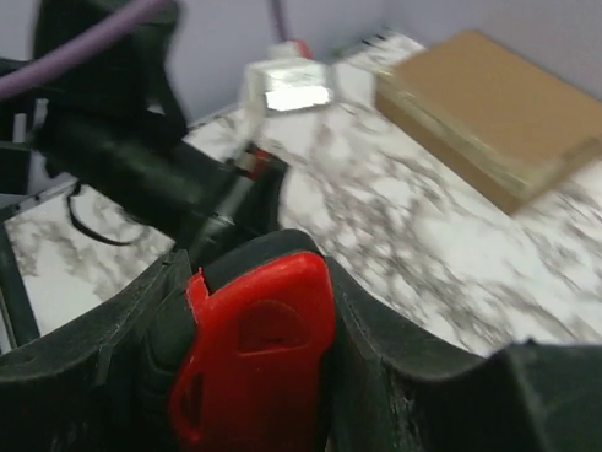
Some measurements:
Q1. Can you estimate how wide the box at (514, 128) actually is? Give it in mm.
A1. Just about 259 mm.

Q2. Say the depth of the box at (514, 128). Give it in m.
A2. 0.59 m, roughly.

